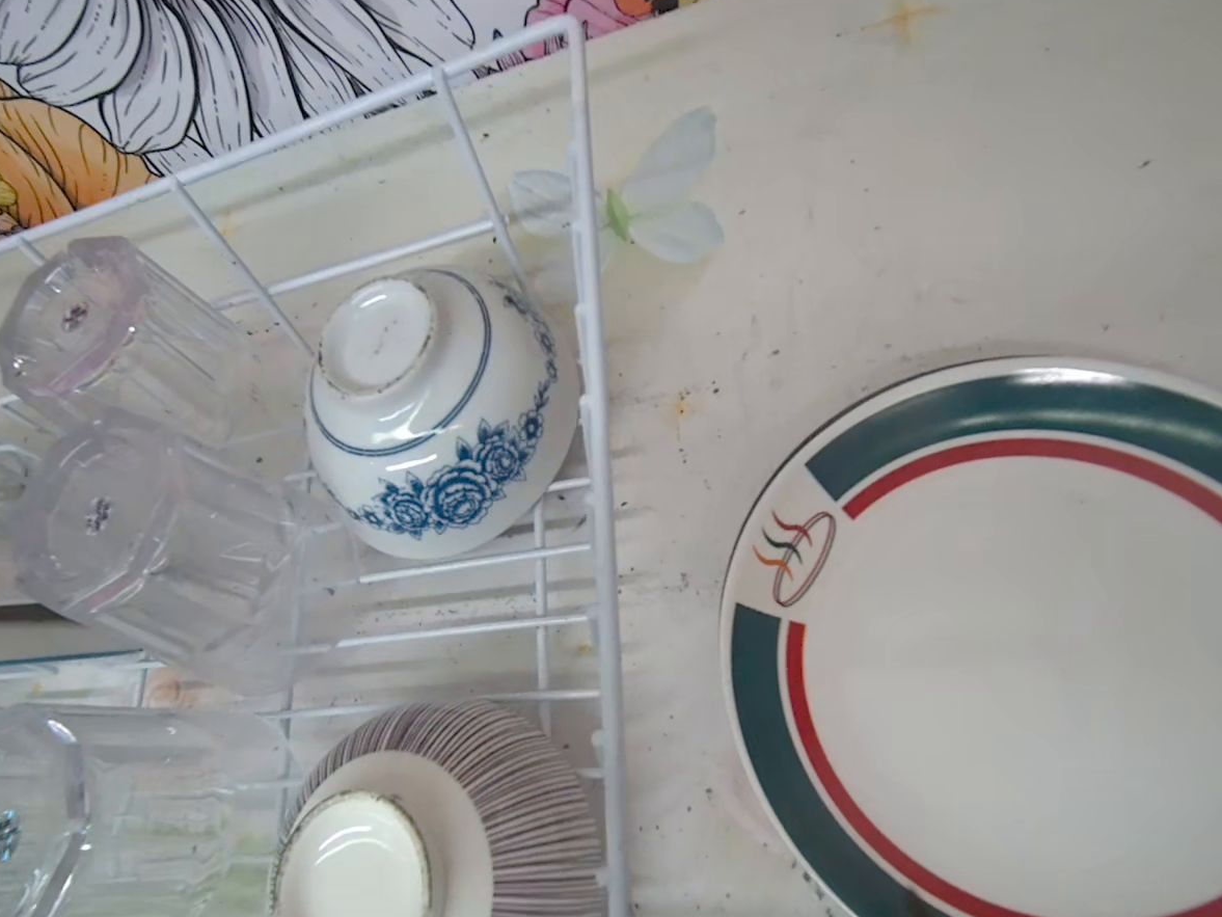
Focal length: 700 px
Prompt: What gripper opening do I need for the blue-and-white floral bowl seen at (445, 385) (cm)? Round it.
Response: 10

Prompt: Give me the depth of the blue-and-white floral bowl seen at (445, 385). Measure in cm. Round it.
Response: 23

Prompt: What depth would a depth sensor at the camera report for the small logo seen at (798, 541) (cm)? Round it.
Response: 24

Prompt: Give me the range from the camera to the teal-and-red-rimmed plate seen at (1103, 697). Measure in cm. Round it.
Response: 21

